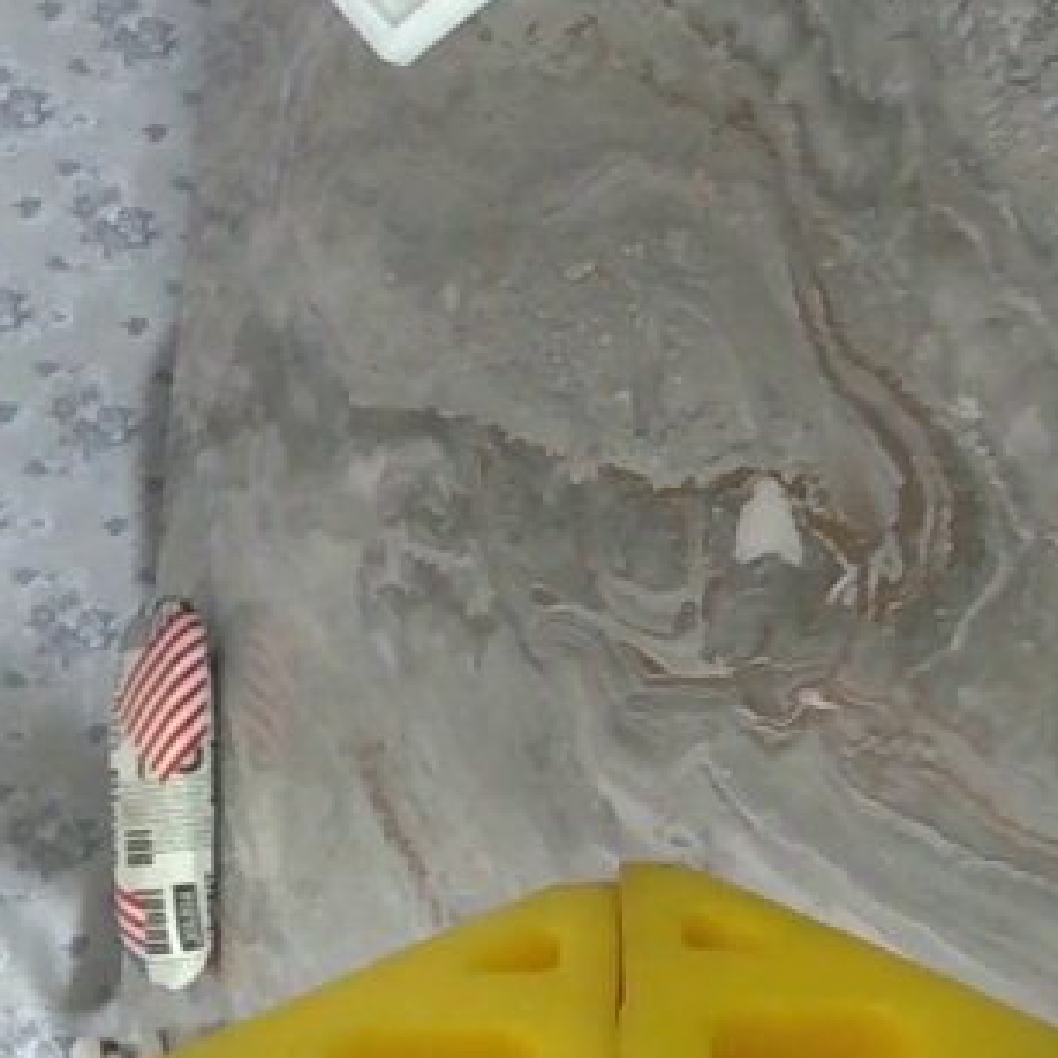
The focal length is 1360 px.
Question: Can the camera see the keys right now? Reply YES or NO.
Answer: NO

